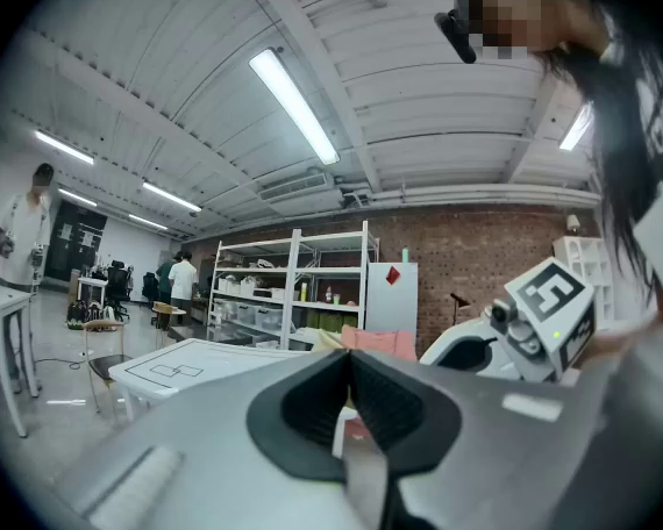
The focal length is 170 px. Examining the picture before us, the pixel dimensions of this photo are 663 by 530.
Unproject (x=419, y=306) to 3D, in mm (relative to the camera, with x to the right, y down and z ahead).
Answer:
(1191, 571, 2194)

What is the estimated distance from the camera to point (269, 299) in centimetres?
251.3

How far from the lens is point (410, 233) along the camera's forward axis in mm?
2449

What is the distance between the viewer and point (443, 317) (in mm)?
2020

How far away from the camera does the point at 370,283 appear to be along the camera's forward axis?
1911 millimetres

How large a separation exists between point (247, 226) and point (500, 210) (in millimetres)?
5122

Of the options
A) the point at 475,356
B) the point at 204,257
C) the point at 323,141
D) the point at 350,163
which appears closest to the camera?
the point at 475,356

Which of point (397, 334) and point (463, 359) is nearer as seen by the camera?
point (463, 359)

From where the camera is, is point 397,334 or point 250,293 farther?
point 250,293

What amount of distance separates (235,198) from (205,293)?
8.547ft

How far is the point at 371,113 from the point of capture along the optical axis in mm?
1493

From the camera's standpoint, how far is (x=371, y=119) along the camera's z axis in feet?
5.127

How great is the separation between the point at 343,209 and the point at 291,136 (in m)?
1.392

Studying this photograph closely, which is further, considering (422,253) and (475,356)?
(422,253)

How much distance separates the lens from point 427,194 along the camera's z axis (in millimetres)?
2187

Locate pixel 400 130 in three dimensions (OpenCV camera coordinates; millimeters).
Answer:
(782, -1571, 1648)

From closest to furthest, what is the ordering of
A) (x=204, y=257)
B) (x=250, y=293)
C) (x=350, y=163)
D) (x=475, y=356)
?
1. (x=475, y=356)
2. (x=350, y=163)
3. (x=250, y=293)
4. (x=204, y=257)

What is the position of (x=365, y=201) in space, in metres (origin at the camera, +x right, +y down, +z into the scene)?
(0.527, -0.992, 2.606)

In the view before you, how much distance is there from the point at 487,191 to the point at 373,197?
166.8cm

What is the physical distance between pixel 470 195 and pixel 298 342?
10.991ft

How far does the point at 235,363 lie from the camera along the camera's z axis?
0.734 m

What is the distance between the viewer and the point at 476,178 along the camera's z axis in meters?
2.049

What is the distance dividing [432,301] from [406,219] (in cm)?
128.9
